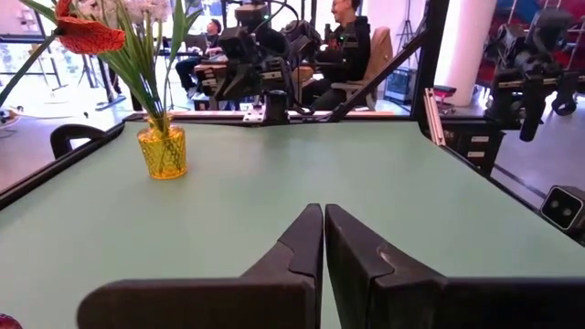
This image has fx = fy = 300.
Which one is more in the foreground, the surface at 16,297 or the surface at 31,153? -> surface at 16,297
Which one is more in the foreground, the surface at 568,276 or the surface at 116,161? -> surface at 568,276
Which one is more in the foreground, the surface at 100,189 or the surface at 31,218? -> surface at 31,218
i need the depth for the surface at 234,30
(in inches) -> 21.0
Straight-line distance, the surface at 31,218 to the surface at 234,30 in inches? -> 16.6
